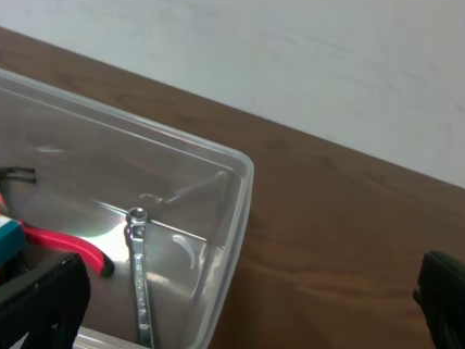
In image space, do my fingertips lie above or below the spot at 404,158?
The fingertips appear below the spot at 404,158 in the picture.
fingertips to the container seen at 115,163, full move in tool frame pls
It's 119 mm left, 70 mm down and 211 mm forward in the gripper's frame.
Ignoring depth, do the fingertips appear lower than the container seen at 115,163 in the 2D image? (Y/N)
Y.
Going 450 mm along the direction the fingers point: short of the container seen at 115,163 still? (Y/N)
N
